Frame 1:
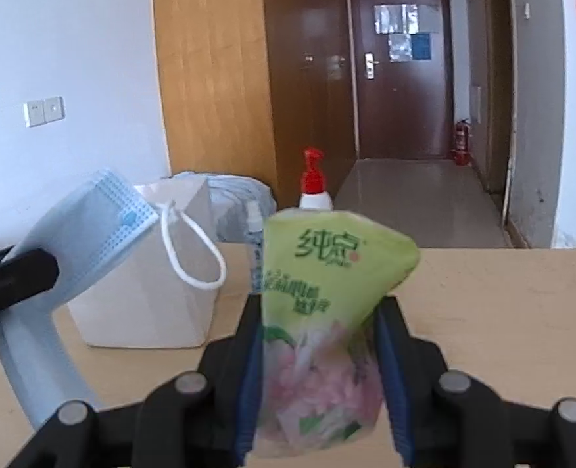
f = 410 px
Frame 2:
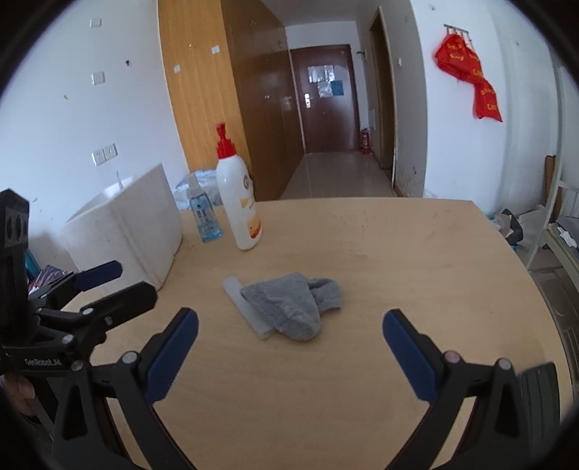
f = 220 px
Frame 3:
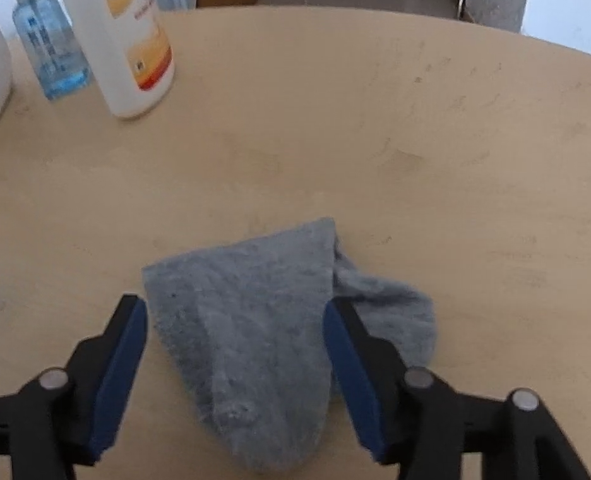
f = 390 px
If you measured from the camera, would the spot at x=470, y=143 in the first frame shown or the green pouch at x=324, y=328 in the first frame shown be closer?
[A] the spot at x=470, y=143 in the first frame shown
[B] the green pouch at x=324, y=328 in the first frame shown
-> [B]
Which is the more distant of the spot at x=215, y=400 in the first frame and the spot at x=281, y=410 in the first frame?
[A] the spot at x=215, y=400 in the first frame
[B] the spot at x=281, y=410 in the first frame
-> [B]
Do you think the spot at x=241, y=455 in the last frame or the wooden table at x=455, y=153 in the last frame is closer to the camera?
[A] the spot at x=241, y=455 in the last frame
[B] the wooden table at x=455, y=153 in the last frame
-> [A]
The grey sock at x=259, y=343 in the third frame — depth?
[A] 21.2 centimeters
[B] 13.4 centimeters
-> [B]
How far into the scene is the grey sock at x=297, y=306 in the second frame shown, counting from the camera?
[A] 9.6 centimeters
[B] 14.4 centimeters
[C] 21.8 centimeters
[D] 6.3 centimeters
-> [C]
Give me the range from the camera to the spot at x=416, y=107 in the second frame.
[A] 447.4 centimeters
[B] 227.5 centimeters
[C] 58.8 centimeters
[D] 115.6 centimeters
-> [D]
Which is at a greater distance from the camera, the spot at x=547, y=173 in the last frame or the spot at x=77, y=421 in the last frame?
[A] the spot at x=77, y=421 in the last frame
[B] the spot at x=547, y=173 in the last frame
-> [B]
